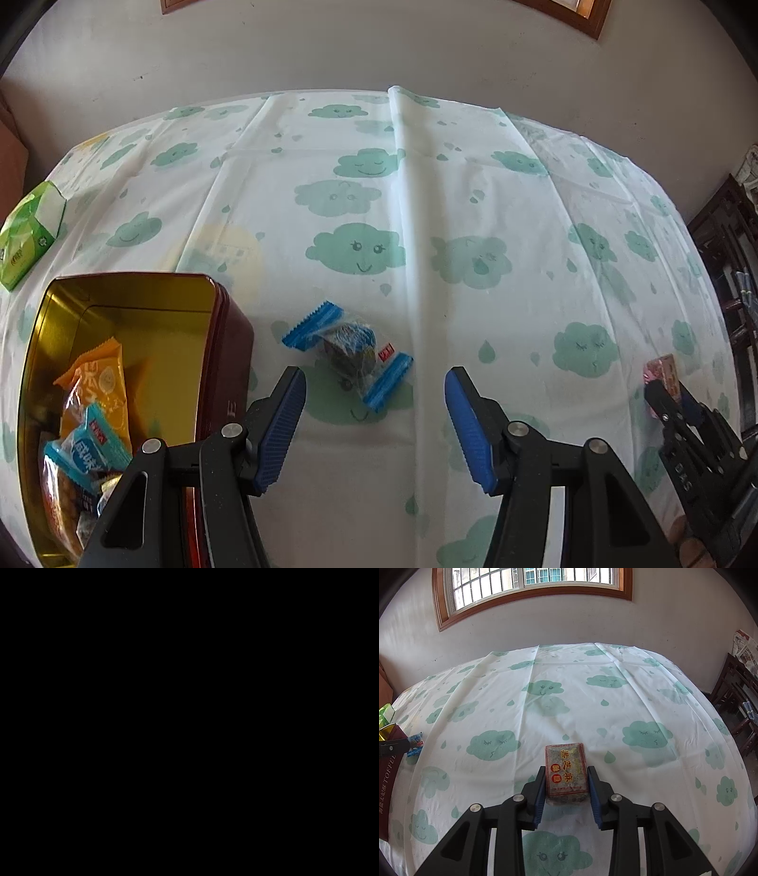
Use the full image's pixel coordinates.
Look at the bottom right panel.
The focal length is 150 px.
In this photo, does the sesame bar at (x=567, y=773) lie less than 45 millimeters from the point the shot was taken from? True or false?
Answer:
False.
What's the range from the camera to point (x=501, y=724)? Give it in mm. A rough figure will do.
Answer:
177 millimeters.
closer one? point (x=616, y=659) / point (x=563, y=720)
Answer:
Point (x=563, y=720).
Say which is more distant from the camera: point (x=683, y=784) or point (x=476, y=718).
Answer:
Point (x=476, y=718).
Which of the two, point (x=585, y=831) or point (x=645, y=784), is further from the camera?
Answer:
Point (x=645, y=784).
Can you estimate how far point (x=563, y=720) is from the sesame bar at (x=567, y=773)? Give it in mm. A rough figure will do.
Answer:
83 millimeters.
